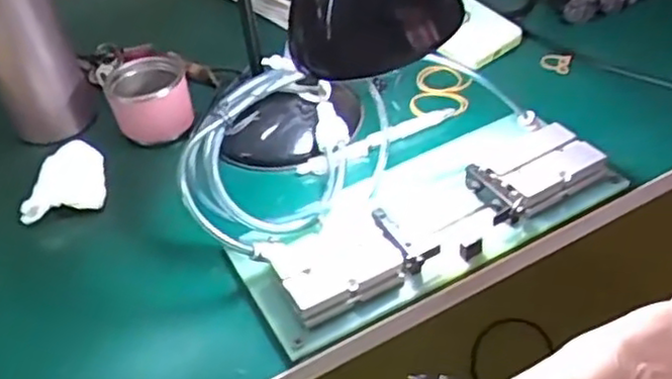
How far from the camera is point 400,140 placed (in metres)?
0.612

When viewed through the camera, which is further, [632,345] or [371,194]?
[371,194]

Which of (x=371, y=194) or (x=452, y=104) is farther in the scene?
(x=452, y=104)

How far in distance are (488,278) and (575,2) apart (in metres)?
0.348

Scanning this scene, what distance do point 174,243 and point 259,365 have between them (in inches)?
5.50

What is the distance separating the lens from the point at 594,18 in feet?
2.375

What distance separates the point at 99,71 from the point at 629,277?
1.035 meters

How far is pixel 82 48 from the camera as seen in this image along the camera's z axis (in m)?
0.990

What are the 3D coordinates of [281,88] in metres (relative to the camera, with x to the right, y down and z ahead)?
(-0.043, -0.080, 0.573)

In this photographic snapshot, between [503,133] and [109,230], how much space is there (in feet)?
1.078

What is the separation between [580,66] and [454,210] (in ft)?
0.773

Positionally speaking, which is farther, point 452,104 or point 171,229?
point 452,104

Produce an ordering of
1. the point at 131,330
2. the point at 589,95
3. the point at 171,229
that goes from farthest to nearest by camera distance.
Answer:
the point at 589,95 → the point at 171,229 → the point at 131,330

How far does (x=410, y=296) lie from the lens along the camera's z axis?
0.481m

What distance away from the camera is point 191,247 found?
544mm

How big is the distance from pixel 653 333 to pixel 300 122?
33.0cm

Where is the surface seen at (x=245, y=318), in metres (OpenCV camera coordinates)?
(-0.061, 0.087, 0.488)

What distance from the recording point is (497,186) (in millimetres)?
512

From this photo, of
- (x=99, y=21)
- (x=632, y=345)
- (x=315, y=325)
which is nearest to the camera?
(x=632, y=345)

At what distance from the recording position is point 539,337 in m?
1.309

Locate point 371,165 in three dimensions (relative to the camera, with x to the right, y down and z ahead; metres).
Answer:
(0.030, -0.020, 0.602)

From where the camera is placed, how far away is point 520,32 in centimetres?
70.1

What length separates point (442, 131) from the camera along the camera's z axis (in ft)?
2.046
